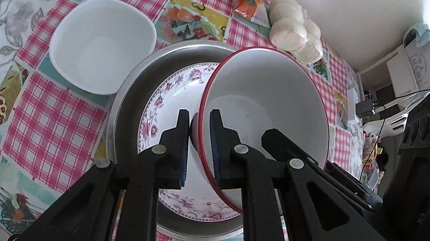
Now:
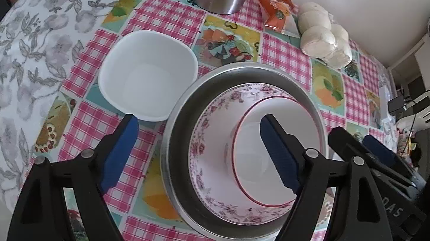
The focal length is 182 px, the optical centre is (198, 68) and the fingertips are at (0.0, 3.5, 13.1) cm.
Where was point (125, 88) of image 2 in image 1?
[78, 59]
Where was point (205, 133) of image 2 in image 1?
[158, 113]
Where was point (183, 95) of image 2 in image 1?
[136, 68]
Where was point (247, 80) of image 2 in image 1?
[209, 59]
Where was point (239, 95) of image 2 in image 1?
[199, 74]
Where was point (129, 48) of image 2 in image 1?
[86, 16]
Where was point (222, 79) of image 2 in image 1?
[180, 56]
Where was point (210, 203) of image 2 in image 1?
[162, 194]
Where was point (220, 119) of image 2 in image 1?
[177, 99]
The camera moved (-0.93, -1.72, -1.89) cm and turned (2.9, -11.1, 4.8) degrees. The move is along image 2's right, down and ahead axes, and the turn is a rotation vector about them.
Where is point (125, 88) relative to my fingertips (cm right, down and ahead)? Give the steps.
Match in image 1: (78, 59)
Lens distortion: noticeable, but triangulation still works here
Corrected for the turn = (78, 59) rotated by (-2.9, 11.1, -4.8) degrees = (123, 76)
Disparity in y = 76 − 88 = -12 px
Pixels from centre = 76 − 68 = 8 px
Depth = (focal length × move down − pixels from centre × move ahead) ÷ disparity = (182 × (-1.72) − 8 × (-1.89)) ÷ (-12) = (-313.04 − (-15.12)) ÷ (-12) = -297.92 ÷ (-12) = 24.8 cm
Right of the camera ≈ -10.5 cm
Down from the camera ≈ 2.8 cm
Offset = (right, down, depth) − fingertips = (-10.5, 2.8, 24.8) − (0.0, 3.5, 13.1) = (-10.5, -0.7, 11.7) cm
Would closing now pinch that exact spot? no
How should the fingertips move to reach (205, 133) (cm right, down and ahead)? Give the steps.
Match in image 1: (158, 113)
Lens distortion: small
Corrected for the turn = (158, 113) rotated by (-2.9, 11.1, -4.8) degrees = (198, 124)
Disparity in y = 124 − 133 = -9 px, too small to triangulate
Estimated depth ≈ 19.7 cm
Right of the camera ≈ 0.8 cm
Down from the camera ≈ 7.3 cm
Offset = (right, down, depth) − fingertips = (0.8, 7.3, 19.7) − (0.0, 3.5, 13.1) = (0.8, 3.8, 6.6) cm
Would closing now pinch that exact spot? no
